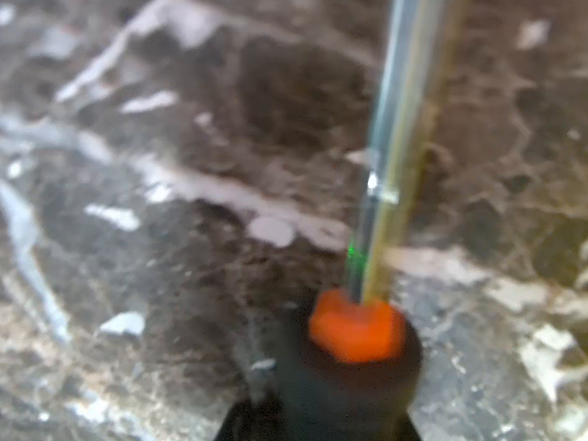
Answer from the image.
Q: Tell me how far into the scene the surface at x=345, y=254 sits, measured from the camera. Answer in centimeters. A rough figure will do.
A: approx. 8 cm
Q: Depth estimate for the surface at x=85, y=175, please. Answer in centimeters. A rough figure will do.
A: approx. 7 cm
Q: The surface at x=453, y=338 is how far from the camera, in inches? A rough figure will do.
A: approx. 3 in
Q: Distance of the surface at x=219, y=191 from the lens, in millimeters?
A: approx. 73 mm
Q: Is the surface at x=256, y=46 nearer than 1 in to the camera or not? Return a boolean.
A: false
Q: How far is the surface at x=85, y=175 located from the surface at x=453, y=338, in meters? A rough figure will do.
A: approx. 0.08 m
